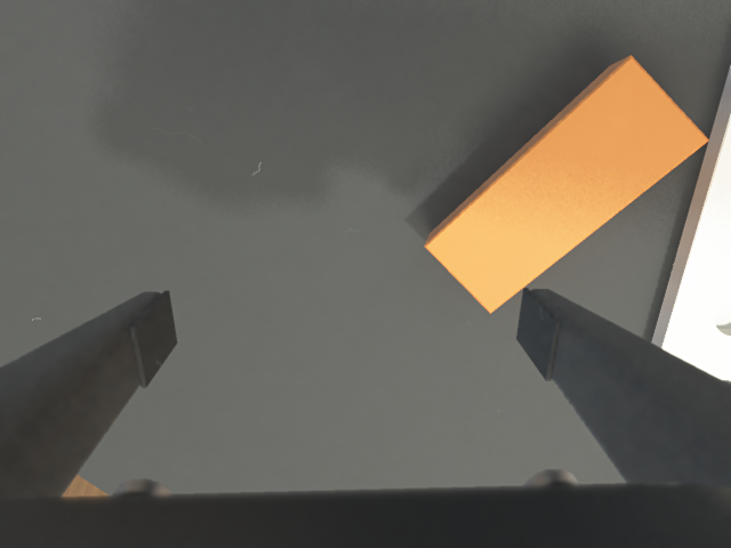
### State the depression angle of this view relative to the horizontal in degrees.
About 69°.

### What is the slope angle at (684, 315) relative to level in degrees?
About 0°.

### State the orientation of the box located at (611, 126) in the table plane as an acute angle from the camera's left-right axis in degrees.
About 46°.

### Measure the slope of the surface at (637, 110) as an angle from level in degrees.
About 0°.

